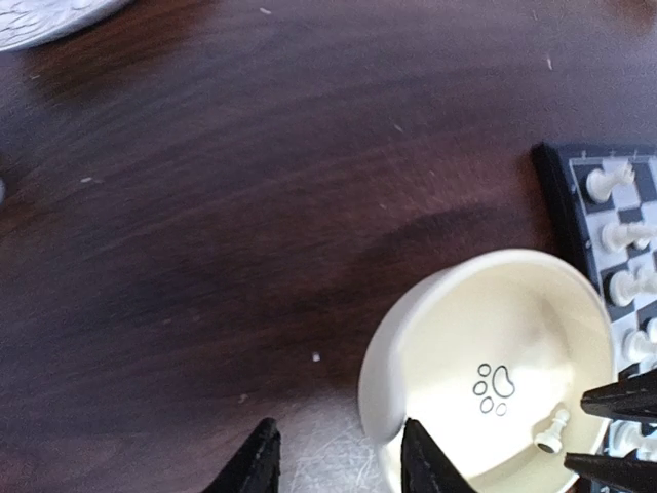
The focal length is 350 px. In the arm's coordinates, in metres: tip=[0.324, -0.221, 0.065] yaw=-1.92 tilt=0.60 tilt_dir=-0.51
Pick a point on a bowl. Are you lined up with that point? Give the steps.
Bowl: pixel (496, 344)
Where the gripper would land if lowered vertically: (328, 393)
Offset right in the picture ≈ 0.080 m
Offset up in the picture ≈ 0.021 m
Picture right, in the arm's axes = (cos(yaw), sin(yaw)) = (cos(-1.92), sin(-1.92)) = (-0.342, -0.940)
Picture up, in the arm's axes = (-sin(yaw), cos(yaw)) = (0.940, -0.342)
Move = offset right × picture right + offset up × picture up = 0.080 × (-0.342, -0.940) + 0.021 × (0.940, -0.342) = (-0.008, -0.082) m
Target = tip + move = (0.324, -0.221) + (-0.008, -0.082) = (0.316, -0.303) m
Distance to move = √((-0.008)² + (-0.082)²) = 0.082 m
Lined up (within 0.02 m)? 0.082 ≥ 0.02, so no
